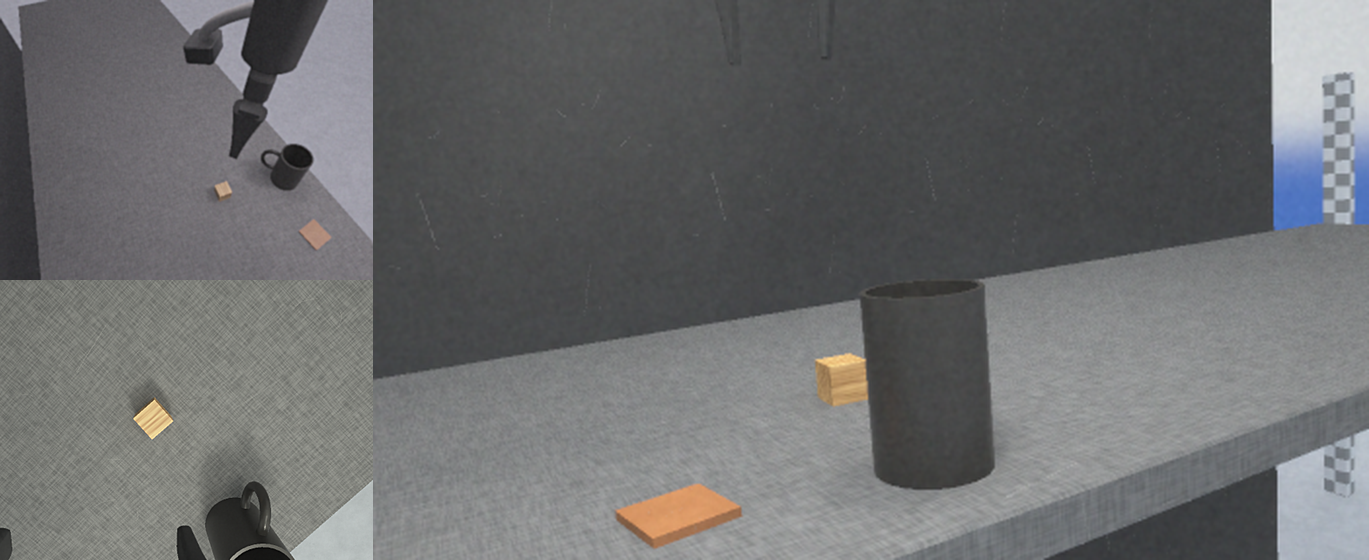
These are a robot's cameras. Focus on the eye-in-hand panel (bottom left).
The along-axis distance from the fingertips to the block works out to 213 millimeters.
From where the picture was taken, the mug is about 307 millimeters away.
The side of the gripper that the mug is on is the right.
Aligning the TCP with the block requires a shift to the right.
